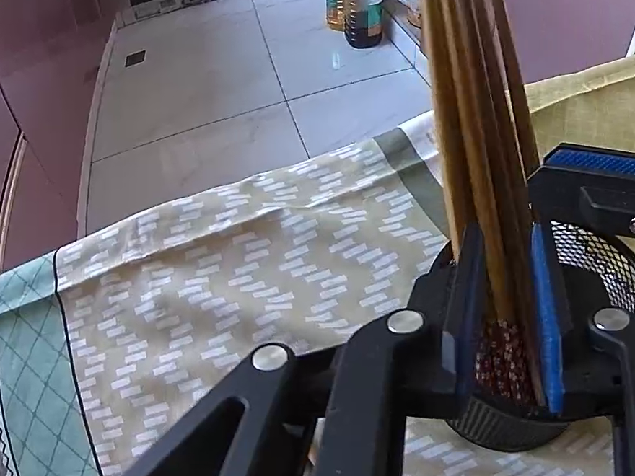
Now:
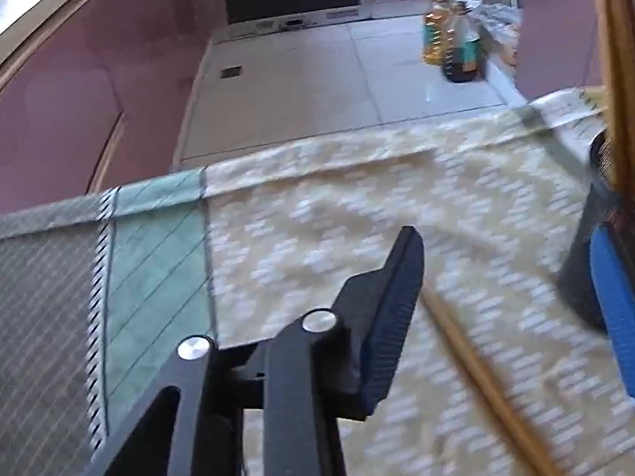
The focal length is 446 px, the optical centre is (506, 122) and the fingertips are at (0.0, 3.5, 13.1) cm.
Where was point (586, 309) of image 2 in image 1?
[457, 426]
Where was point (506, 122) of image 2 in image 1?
[367, 158]
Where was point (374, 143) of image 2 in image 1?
[215, 206]
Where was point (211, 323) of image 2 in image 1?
[89, 443]
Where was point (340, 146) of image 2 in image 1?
[179, 214]
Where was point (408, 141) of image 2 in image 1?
[252, 200]
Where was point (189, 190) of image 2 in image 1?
[45, 283]
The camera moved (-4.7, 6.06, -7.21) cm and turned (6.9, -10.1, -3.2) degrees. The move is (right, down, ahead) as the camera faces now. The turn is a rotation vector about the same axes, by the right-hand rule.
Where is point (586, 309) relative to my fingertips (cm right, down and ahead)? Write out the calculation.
Same point in image 1: (457, 426)
Lens distortion: too large to triangulate
Estimated depth ≈ 23.3 cm
Right of the camera ≈ 4.5 cm
Down from the camera ≈ 10.5 cm
Offset = (right, down, depth) - fingertips = (4.5, 10.5, 23.3) - (0.0, 3.5, 13.1) = (4.5, 7.0, 10.2) cm
If I closed now, would that point be between the fingertips? no
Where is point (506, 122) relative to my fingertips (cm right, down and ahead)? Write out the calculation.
Same point in image 1: (367, 158)
Lens distortion: small
With the camera's turn undone = (367, 158) rotated by (-6.9, 10.1, 3.2) degrees = (445, 205)
Parallax in y = 205 - 122 = 83 px
Pixels from centre = 205 - 122 = 83 px
Depth = (focal length · move down - pixels from centre · move ahead) / parallax = (446 · 6.06 - 83 · (-7.21)) / 83 = (2702.76 - (-598.43)) / 83 = 3301.19 / 83 = 39.8 cm
Right of the camera = (x - centre x) · depth / focal length = (506 - 506) · 39.8 / 446 = 0.0 cm
Down from the camera = (y - centre y) · depth / focal length = (122 - 122) · 39.8 / 446 = 0.0 cm
Offset = (right, down, depth) - fingertips = (0.0, 0.0, 39.8) - (0.0, 3.5, 13.1) = (0.0, -3.5, 26.7) cm
If I closed now, would that point be between the fingertips? no
